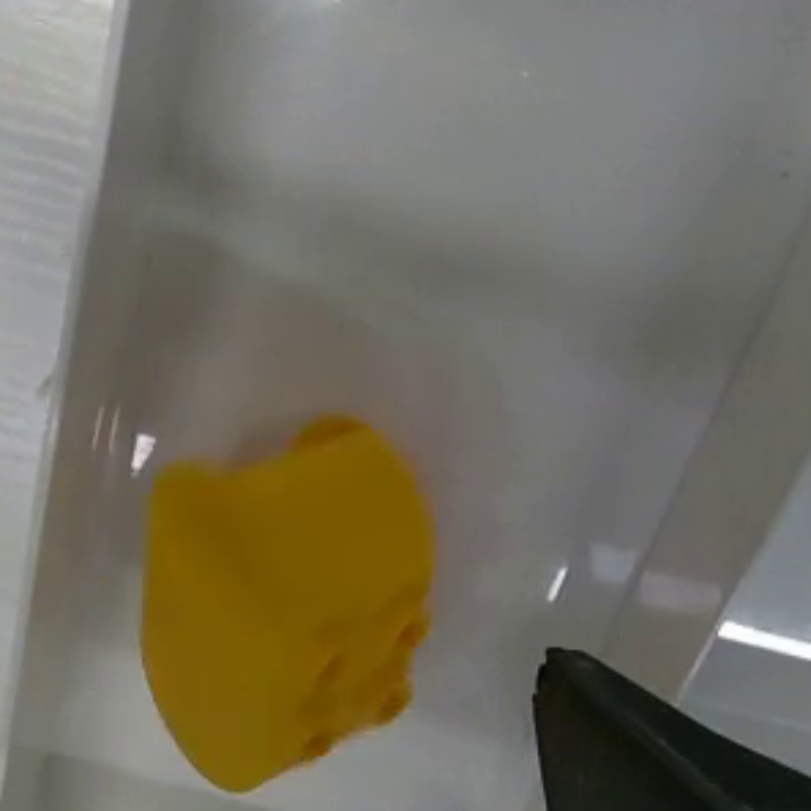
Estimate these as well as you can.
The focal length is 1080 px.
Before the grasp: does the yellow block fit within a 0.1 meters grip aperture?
yes
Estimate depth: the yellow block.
around 0.172 meters
